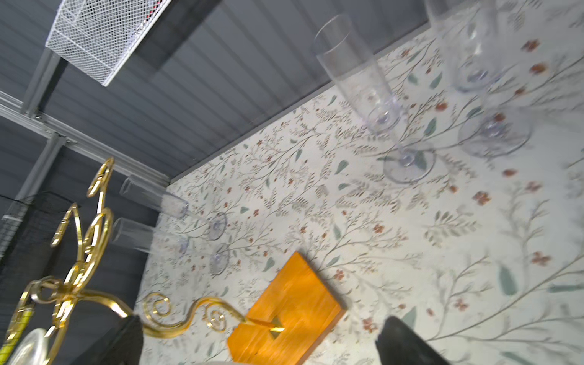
Subtracting the depth of point (249, 44) from that of point (31, 116) gives 5 inches.
Of point (265, 117) and point (315, 192), the lower depth value goes to point (315, 192).
Measured in 3D, the distance from point (561, 296) to point (249, 44) is 23 inches.
The distance between the lens and point (561, 296) is 11 inches.
Straight-line distance, point (31, 116) to point (265, 117): 27 inches.
Of the two, point (306, 25) and point (328, 261), the one nearest the camera is point (328, 261).
The segment joining point (306, 25) and point (328, 261) has a length of 17 inches.
